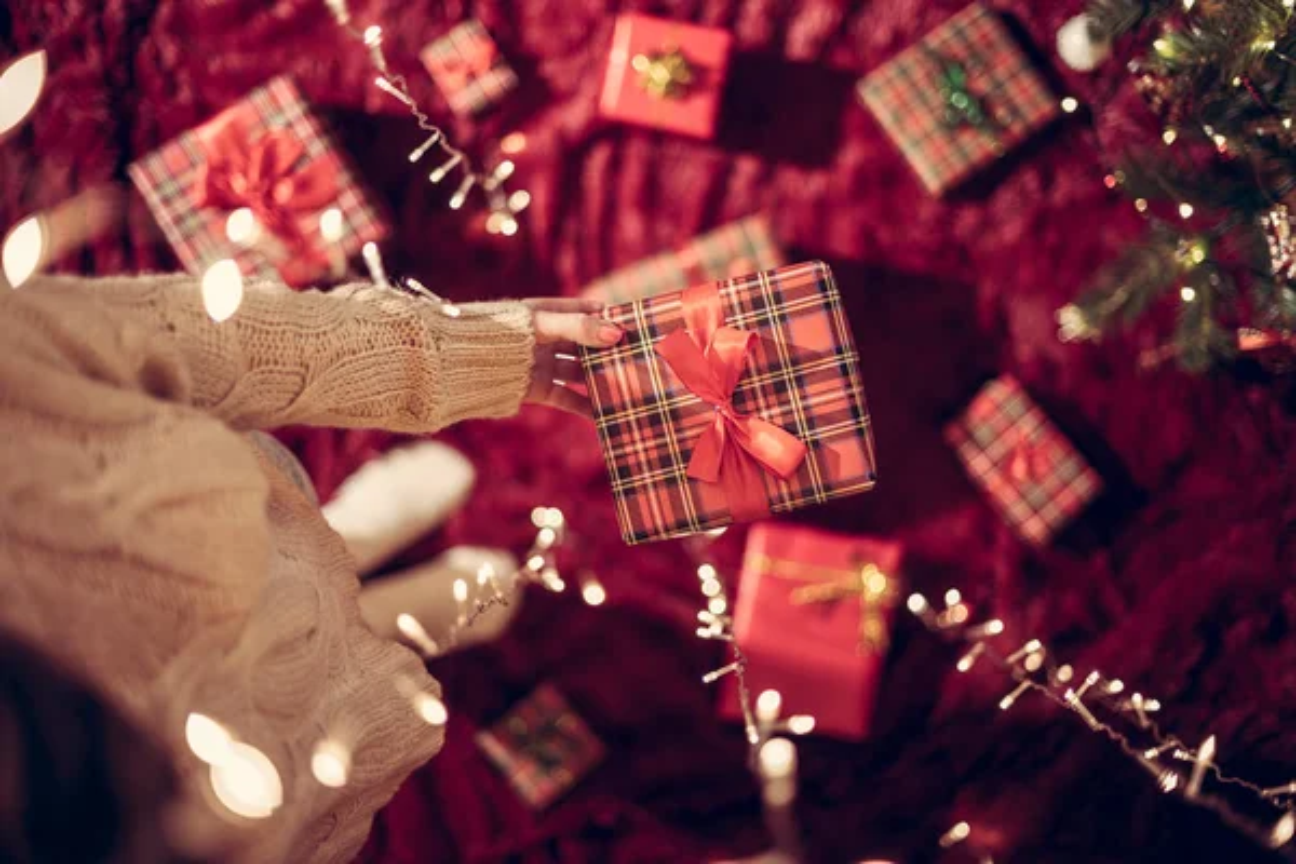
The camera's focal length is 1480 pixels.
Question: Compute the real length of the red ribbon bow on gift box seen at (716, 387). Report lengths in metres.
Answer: 0.171 metres

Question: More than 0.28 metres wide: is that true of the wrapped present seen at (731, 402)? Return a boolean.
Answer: false

